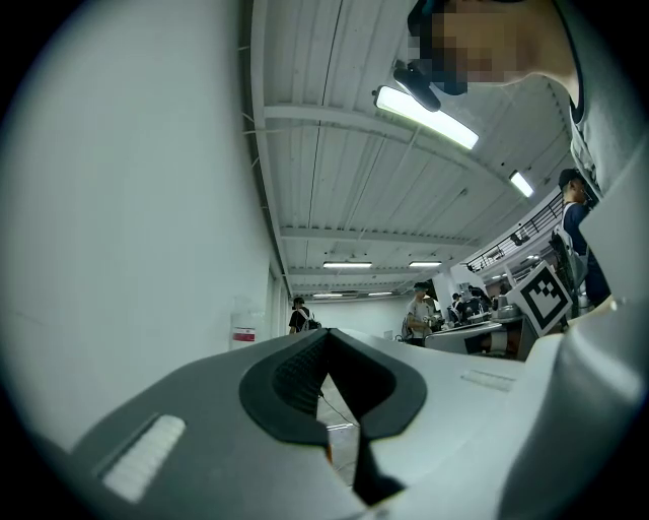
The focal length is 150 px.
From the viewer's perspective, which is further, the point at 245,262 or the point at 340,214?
the point at 340,214

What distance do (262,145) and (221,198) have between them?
2.403 feet

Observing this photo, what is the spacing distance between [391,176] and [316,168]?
3.330ft

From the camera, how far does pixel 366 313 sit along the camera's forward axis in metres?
4.880

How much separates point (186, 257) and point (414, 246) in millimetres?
4124

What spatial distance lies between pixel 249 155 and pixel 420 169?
6.951 ft

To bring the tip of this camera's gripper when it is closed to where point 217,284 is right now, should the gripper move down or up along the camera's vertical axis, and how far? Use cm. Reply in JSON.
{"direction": "down", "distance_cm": 12.8}

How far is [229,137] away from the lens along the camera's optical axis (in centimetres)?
86.3

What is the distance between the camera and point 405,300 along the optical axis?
5.121 meters

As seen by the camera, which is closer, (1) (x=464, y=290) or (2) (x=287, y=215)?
(2) (x=287, y=215)

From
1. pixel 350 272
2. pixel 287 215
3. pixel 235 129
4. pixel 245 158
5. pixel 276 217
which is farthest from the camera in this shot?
pixel 350 272

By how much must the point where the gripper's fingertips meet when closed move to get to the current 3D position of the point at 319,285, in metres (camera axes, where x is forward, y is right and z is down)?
(4.839, -0.211, 0.840)

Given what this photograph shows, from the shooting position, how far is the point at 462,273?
4.645 m

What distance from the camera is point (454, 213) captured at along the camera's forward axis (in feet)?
8.217

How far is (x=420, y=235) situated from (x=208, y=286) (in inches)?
147.32

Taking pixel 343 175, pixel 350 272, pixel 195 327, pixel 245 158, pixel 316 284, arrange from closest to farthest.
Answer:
pixel 195 327, pixel 245 158, pixel 343 175, pixel 350 272, pixel 316 284

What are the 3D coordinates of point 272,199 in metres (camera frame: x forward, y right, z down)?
(1.847, -0.693, -0.760)

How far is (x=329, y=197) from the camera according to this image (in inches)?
84.85

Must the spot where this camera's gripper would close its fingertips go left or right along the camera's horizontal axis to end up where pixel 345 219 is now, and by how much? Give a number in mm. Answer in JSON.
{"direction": "right", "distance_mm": 324}

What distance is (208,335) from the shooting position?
29.58 inches

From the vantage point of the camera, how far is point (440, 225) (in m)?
2.846

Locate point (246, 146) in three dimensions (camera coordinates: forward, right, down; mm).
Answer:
(1211, -775, -1095)

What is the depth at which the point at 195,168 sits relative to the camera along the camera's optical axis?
0.592 metres

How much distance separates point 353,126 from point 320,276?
3857 mm

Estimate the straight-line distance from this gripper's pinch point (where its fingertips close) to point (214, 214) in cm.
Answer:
110.6

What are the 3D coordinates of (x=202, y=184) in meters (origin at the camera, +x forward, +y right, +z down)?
(0.685, -0.705, -0.423)

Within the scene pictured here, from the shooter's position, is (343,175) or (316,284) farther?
(316,284)
